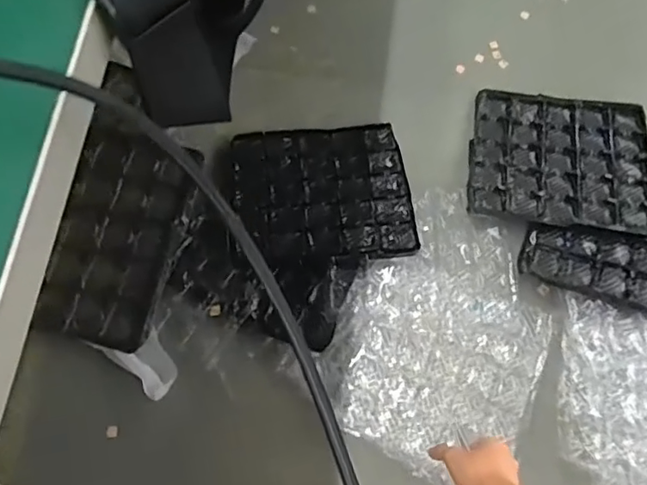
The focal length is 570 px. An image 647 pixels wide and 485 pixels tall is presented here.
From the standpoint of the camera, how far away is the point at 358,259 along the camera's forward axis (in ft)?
2.873

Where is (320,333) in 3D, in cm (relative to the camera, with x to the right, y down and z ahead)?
(-0.4, 13.5, 84.5)

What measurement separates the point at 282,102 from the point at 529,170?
43.6 centimetres

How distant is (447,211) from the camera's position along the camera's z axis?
3.043 ft

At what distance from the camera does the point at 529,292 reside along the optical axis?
2.834 ft

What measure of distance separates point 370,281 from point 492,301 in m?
0.188

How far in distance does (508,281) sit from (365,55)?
50.3 cm

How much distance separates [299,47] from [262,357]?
0.592 metres

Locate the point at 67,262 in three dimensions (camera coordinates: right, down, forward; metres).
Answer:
(-0.406, 0.032, 0.907)

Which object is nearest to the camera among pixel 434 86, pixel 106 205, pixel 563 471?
pixel 563 471

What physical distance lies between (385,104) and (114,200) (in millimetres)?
495

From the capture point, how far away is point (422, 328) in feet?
2.816

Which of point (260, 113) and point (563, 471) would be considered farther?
point (260, 113)

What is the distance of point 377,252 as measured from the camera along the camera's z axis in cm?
87.8

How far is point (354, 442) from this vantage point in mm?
846

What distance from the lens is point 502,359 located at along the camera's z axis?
0.839 meters

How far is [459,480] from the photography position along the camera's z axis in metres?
0.622

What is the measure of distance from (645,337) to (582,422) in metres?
0.157

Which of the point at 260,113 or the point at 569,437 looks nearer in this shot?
the point at 569,437

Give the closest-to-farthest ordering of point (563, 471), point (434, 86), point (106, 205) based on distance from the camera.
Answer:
point (563, 471), point (106, 205), point (434, 86)

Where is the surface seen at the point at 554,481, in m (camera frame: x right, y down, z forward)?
(0.319, 0.331, 0.783)

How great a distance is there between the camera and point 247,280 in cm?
88.6

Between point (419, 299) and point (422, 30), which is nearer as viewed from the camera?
point (419, 299)
